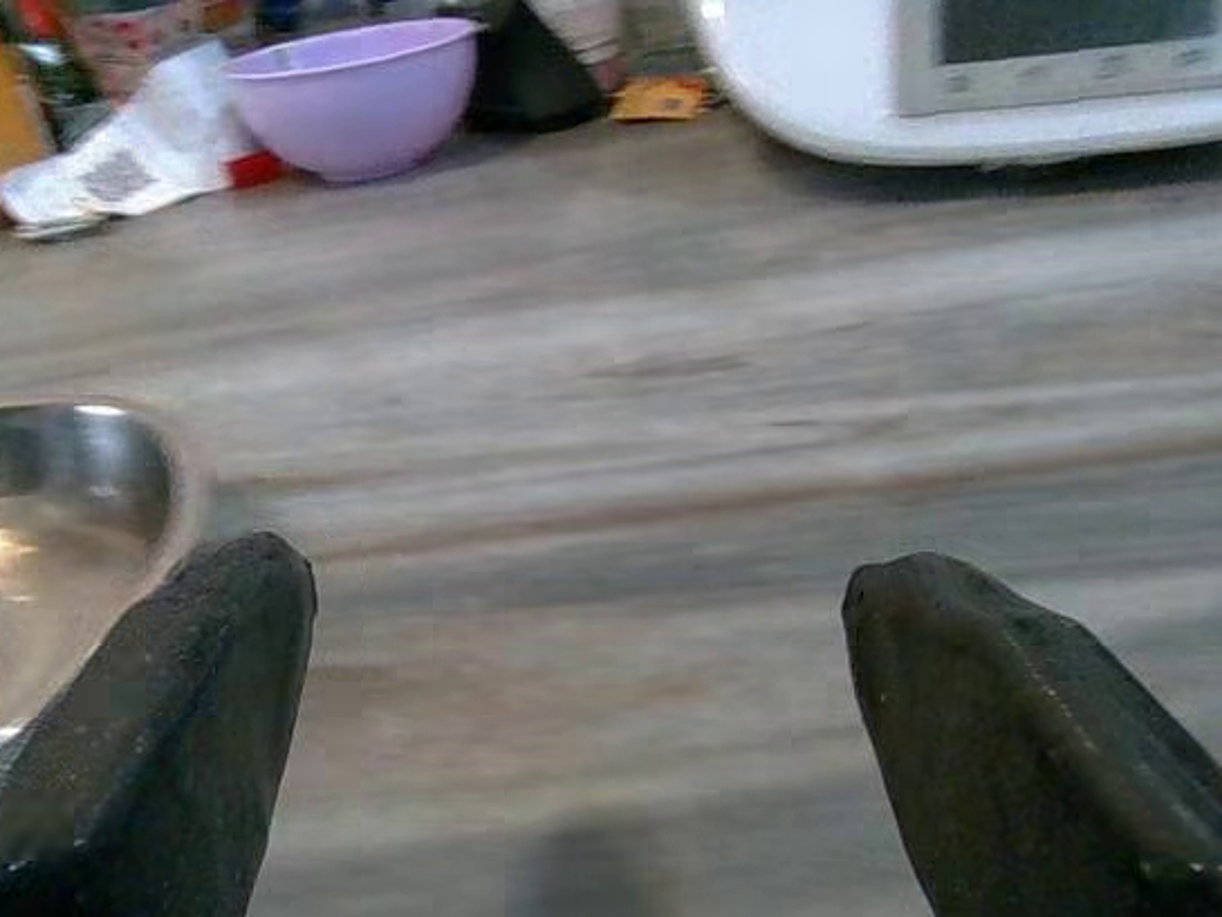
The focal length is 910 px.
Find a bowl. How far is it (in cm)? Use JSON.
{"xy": [362, 102], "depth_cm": 45.1}
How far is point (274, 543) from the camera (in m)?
0.095
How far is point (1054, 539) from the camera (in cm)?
17.0
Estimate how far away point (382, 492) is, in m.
0.220
